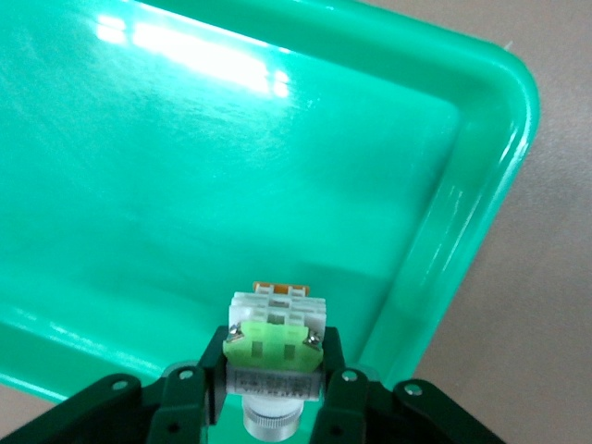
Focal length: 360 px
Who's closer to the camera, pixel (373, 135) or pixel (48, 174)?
That would be pixel (373, 135).
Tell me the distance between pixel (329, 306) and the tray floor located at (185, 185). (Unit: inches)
My estimate is 4.1 inches.
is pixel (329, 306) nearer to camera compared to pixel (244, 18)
nope
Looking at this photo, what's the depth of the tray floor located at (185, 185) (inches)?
7.5 inches or so.
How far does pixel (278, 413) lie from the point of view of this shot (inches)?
Roughly 5.6 inches.
